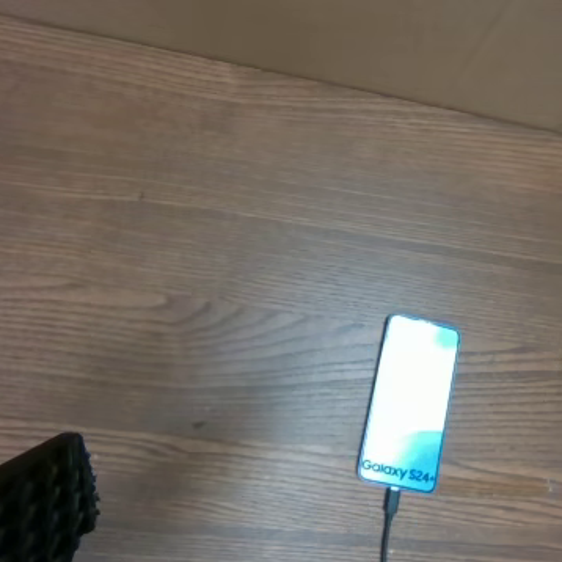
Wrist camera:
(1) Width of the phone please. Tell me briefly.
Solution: Side to side, the width of the phone is about 3.0 inches.
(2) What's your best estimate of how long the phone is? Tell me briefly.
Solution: The actual length of the phone is close to 6.2 inches.
